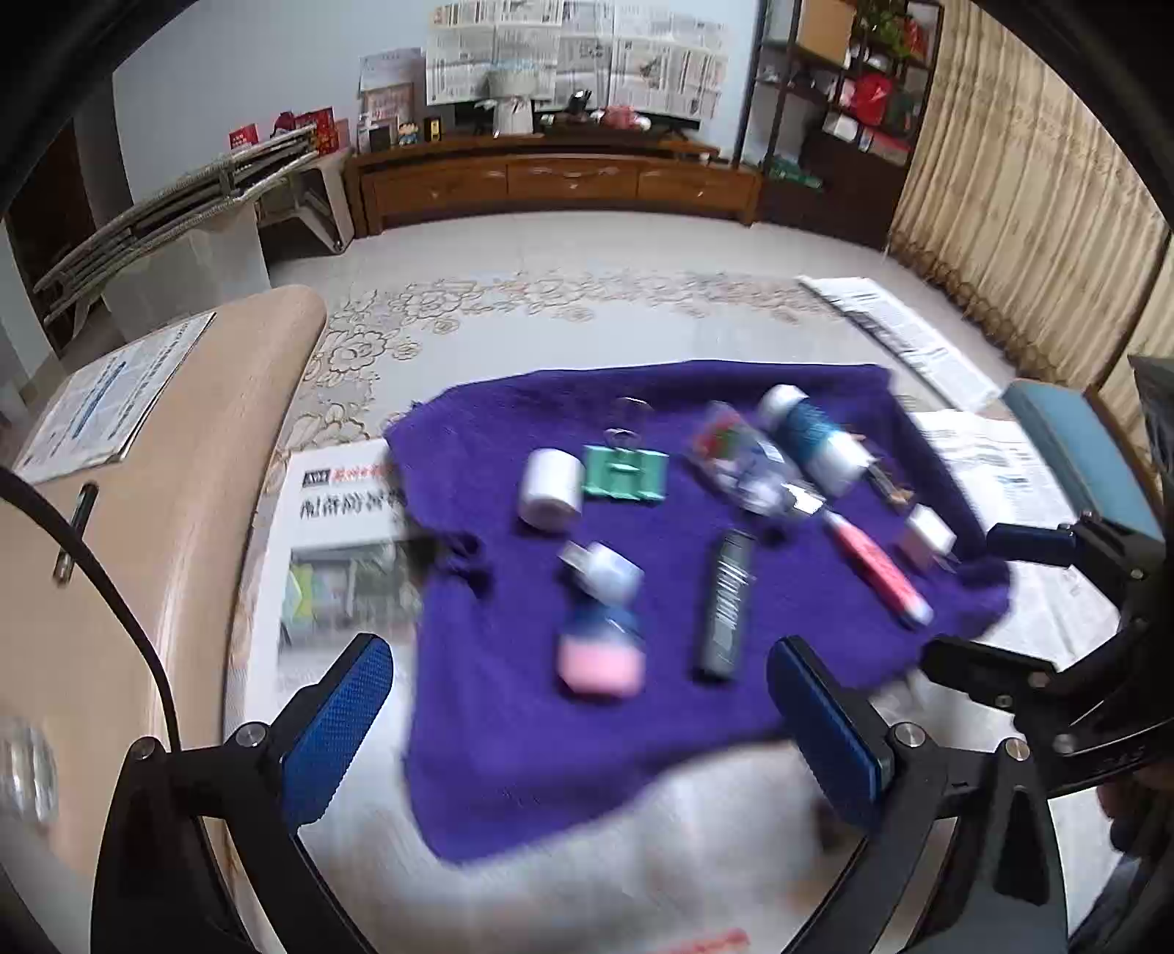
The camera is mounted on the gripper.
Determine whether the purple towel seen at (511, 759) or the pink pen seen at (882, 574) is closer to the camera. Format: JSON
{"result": "purple towel"}
